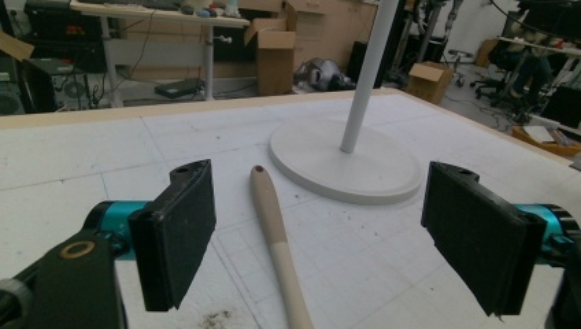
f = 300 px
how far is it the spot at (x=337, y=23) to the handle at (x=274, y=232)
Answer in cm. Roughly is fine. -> 326 centimetres
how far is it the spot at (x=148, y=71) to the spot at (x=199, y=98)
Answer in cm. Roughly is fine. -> 60 centimetres
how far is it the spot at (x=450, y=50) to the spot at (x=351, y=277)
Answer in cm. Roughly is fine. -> 470 centimetres
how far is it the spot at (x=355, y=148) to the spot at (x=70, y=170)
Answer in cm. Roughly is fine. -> 34 centimetres
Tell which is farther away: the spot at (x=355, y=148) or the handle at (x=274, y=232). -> The spot at (x=355, y=148)
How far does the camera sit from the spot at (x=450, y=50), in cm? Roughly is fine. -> 407 centimetres
